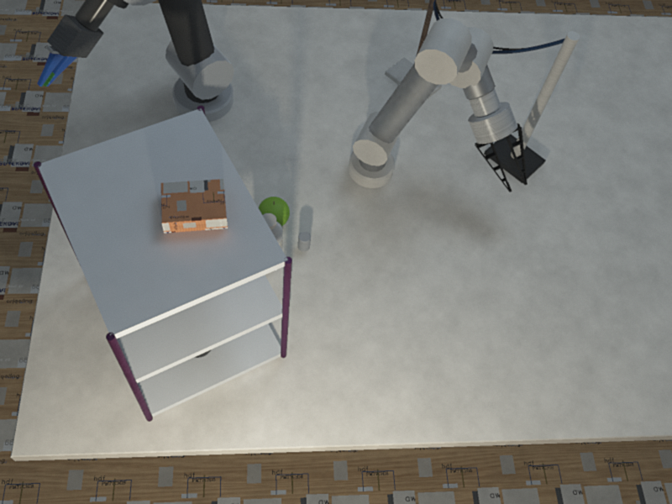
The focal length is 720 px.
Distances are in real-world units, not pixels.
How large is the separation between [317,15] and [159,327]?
1.005m

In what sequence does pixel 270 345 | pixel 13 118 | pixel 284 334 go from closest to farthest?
pixel 284 334
pixel 270 345
pixel 13 118

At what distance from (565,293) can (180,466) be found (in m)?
1.231

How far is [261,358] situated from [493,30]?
1.067 metres

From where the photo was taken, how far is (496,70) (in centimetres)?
178.0

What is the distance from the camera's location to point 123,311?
98.5 cm

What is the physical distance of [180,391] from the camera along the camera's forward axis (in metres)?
1.299

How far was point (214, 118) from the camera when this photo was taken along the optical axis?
1.618 meters

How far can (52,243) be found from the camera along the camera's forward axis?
4.731 feet

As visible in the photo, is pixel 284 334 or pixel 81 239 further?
pixel 284 334

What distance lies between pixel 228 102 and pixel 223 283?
28.18 inches

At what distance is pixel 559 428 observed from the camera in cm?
133.6

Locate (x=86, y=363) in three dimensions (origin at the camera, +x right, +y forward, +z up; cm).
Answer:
(-45.9, 132.5, -20.5)

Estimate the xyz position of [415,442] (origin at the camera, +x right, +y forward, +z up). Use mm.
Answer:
(143, 1301, -344)

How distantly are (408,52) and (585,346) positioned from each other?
2.732 feet

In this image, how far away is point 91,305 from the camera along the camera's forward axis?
138.2 centimetres

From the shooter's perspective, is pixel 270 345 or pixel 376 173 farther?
pixel 376 173

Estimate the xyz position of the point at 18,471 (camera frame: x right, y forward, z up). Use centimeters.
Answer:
(-90.4, 204.8, -62.4)

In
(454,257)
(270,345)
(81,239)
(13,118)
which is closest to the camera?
(81,239)

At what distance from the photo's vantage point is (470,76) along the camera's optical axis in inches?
52.26

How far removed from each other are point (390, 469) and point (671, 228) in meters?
1.060

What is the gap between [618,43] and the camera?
1.865 m

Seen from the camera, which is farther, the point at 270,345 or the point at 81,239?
the point at 270,345
